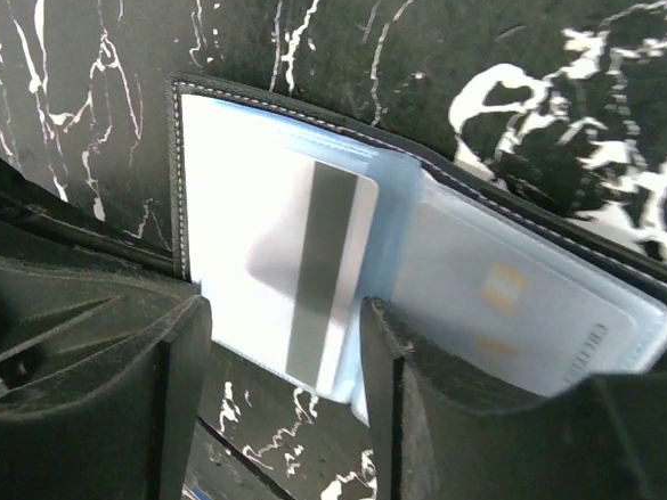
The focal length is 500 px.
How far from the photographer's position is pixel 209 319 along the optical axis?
15.6 centimetres

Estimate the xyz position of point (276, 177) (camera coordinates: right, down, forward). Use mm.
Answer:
(-17, -21, 142)

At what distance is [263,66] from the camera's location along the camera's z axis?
14.8 centimetres

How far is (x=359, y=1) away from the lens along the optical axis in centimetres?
12.4

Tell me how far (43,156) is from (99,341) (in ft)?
0.40

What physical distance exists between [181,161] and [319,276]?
5.9 cm

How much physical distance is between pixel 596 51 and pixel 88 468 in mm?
117

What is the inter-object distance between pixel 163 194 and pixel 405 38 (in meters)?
0.12

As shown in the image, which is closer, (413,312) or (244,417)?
(413,312)

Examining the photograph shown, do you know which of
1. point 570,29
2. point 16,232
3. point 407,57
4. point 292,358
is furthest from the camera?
point 292,358

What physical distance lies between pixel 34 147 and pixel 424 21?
0.22 m

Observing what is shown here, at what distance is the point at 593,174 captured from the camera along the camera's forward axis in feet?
0.36

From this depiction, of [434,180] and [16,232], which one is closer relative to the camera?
[434,180]

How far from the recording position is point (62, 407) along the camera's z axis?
6.4 centimetres

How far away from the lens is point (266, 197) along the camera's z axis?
0.15m

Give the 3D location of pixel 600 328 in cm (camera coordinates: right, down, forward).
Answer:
(5.8, 1.7, 11.1)

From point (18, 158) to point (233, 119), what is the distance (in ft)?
0.63

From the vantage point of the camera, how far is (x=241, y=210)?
0.508 feet

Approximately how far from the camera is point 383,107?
132mm

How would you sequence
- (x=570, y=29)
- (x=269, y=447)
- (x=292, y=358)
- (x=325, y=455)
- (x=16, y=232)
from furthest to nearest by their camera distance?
(x=269, y=447), (x=325, y=455), (x=292, y=358), (x=16, y=232), (x=570, y=29)

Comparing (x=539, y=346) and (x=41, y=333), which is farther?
(x=41, y=333)

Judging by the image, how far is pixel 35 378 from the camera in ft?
0.58

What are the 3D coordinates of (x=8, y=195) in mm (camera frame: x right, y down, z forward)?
(-106, -18, 155)
